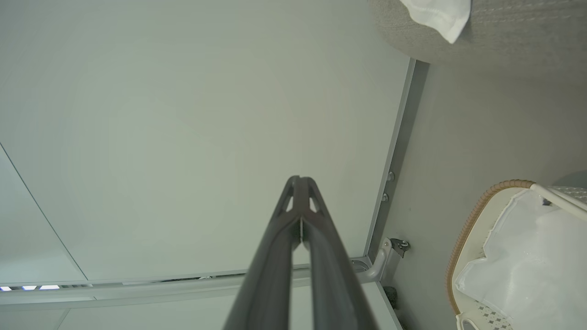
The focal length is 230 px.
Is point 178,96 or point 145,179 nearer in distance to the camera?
point 178,96

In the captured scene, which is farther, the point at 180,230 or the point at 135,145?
the point at 180,230

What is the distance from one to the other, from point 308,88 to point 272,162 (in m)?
0.23

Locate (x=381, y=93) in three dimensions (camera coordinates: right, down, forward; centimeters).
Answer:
(24.7, -19.9, 62.9)

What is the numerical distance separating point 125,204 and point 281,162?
49.8 cm

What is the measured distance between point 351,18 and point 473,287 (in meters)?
0.61

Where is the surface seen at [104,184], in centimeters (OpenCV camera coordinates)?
(-54.9, 5.8, 63.8)

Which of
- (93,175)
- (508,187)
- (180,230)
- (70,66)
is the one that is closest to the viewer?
(508,187)

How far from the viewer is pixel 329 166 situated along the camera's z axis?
2.335 feet

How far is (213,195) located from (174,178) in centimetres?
12.2

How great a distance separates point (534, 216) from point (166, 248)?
943 millimetres

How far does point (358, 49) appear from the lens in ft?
1.88

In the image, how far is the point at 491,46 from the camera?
19.8 centimetres

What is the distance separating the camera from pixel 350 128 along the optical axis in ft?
2.18

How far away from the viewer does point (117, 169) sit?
62.3 centimetres

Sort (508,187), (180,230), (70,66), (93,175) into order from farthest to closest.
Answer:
(180,230)
(93,175)
(70,66)
(508,187)

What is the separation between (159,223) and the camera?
2.389 ft

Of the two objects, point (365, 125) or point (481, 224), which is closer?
point (481, 224)

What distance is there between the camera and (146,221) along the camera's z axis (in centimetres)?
71.7

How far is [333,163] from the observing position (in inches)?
27.94

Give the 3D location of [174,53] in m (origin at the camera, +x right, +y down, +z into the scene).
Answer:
(-0.275, -0.257, 0.515)

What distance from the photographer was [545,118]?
357 mm

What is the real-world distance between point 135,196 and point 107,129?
213 mm
